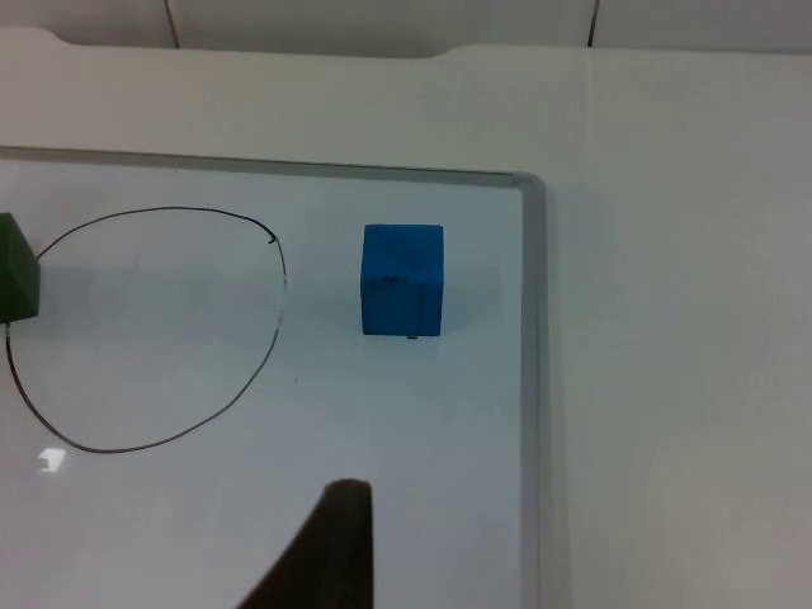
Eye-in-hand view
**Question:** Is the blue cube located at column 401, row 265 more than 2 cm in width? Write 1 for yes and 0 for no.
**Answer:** 1

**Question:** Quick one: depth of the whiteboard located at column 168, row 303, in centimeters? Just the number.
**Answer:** 51.4

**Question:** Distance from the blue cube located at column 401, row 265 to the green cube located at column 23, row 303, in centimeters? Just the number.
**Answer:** 24.6

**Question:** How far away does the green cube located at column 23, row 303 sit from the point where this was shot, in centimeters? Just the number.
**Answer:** 49.9

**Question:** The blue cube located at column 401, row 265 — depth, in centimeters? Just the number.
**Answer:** 45.9

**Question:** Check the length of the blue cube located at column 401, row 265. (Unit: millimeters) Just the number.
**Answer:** 69

